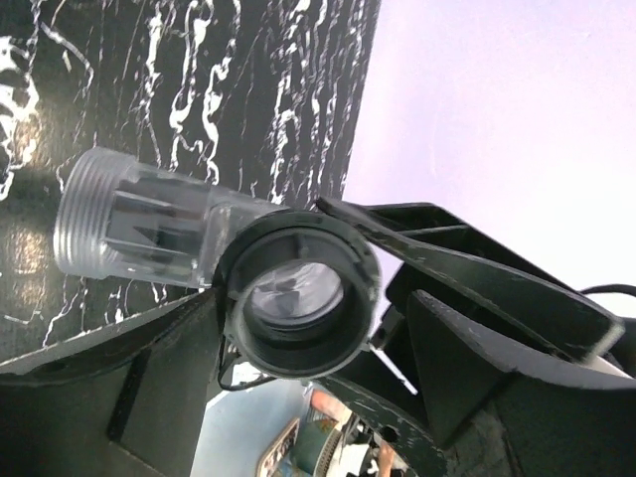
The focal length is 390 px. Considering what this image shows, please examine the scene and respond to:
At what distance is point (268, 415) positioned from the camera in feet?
2.278

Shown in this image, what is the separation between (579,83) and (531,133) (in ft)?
0.324

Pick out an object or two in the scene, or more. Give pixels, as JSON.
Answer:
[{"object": "black ring fitting", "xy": [299, 292]}, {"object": "translucent grey tube", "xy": [130, 224]}]

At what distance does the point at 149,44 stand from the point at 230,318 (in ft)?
0.827

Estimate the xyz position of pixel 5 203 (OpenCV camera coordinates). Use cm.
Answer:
(-18.9, -2.3, 23.0)

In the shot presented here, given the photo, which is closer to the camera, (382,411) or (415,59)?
(382,411)

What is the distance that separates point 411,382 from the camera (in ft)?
0.678

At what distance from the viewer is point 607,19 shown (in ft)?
1.939

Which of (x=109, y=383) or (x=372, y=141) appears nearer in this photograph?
(x=109, y=383)

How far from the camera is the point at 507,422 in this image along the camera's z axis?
2.70 inches

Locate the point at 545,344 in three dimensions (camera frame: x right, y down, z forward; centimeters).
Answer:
(8.7, 3.9, 14.8)

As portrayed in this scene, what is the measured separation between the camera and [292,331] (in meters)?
0.167

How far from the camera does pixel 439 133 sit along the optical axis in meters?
0.709

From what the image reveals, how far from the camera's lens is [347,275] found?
0.147 meters

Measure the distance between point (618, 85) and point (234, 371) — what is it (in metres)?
0.718

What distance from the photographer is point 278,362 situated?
14.8cm

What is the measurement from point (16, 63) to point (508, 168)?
676 mm

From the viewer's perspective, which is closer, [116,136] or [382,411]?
[382,411]
